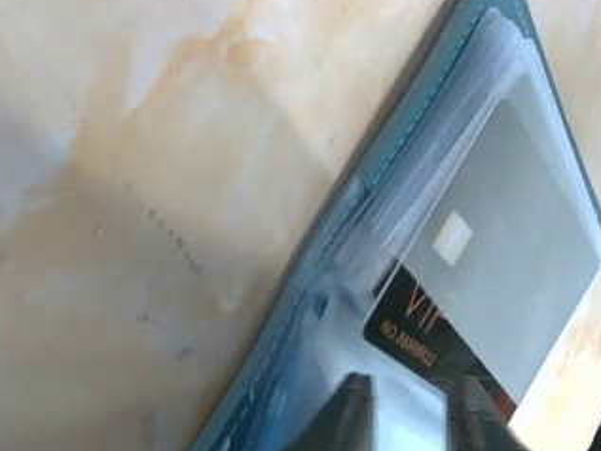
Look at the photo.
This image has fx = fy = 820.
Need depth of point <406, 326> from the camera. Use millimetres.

About 159 mm.

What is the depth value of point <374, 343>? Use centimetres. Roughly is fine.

About 15 cm.

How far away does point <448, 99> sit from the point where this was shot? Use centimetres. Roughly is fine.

About 16 cm.

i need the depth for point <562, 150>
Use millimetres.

About 182 mm.

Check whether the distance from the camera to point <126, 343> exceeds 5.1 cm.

Yes.

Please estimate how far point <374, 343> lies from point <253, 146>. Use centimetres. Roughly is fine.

About 4 cm.

